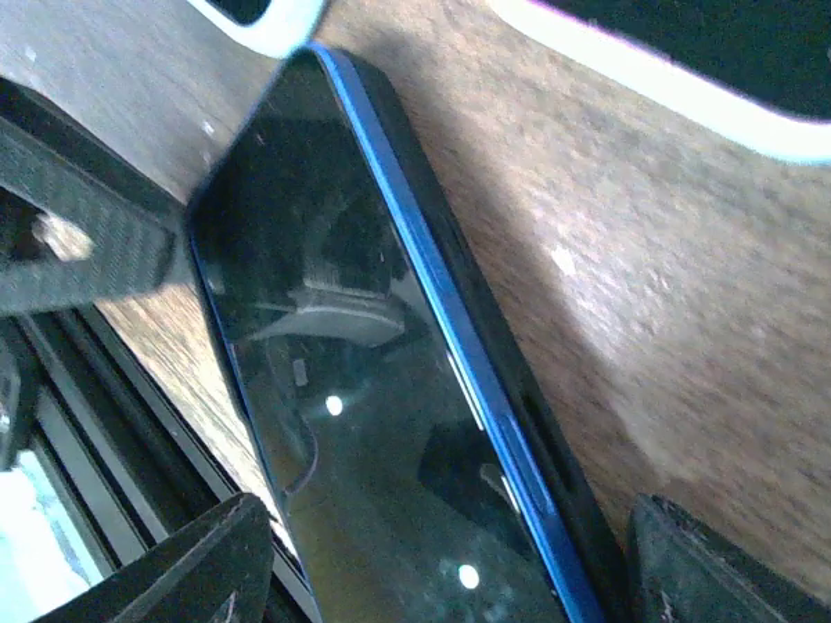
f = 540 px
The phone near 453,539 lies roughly 0.3 cm from the fingertips.
